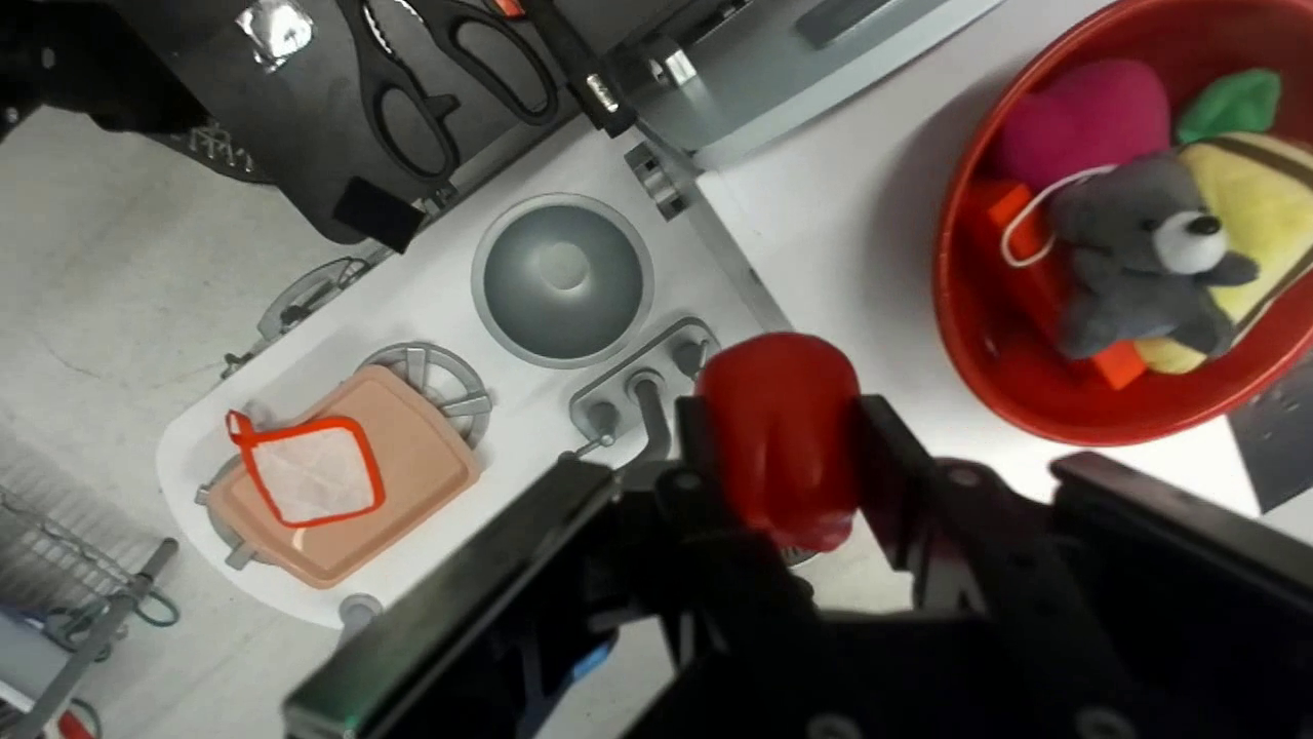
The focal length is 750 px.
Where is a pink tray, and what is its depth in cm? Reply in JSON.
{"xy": [410, 441], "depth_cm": 69.9}
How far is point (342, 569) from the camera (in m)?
0.742
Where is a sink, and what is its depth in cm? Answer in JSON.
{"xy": [563, 282], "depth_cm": 69.4}
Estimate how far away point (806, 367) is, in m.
0.160
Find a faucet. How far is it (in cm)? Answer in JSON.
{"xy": [649, 411], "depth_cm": 66.0}
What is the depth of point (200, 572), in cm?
129.0
